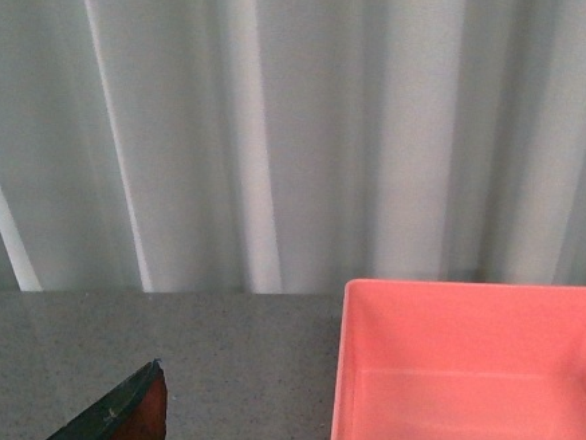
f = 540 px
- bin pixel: (484, 439)
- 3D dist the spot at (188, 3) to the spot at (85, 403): 41.4 cm.
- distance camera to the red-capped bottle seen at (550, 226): Not in view.
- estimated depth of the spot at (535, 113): 55.5 cm.
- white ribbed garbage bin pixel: Not visible.
